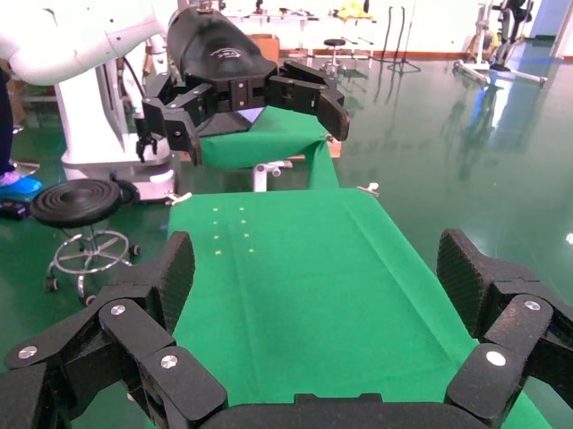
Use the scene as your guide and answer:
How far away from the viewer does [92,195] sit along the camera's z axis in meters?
1.40

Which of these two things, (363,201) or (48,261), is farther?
(48,261)

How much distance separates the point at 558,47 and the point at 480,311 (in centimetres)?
624.0

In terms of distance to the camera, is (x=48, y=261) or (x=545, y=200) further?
(x=545, y=200)

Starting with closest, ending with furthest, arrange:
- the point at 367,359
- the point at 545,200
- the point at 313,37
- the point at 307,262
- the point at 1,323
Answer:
the point at 367,359 < the point at 307,262 < the point at 1,323 < the point at 545,200 < the point at 313,37

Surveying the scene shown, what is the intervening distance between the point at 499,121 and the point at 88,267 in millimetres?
3167

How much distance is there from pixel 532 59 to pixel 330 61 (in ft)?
8.87

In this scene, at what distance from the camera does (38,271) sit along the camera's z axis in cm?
155.5

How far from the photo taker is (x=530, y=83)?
4.06 metres

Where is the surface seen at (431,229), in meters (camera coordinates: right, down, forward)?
(0.729, 0.075, 1.958)

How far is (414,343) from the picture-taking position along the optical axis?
0.66 metres

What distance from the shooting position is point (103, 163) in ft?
6.20

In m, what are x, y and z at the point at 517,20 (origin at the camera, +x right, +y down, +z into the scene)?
(2.393, -2.023, 4.005)

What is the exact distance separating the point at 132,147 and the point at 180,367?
79.76 inches

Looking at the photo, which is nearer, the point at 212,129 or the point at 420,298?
the point at 420,298

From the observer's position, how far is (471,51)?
4.54 meters

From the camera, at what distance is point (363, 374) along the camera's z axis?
613 millimetres

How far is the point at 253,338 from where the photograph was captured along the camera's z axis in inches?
26.56

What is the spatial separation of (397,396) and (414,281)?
26.3 cm

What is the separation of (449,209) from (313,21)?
9.811ft

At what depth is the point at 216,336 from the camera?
681 millimetres

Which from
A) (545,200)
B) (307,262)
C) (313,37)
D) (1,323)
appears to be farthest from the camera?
(313,37)

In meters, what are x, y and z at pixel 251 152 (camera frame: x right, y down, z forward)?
(-0.136, -0.240, 1.512)
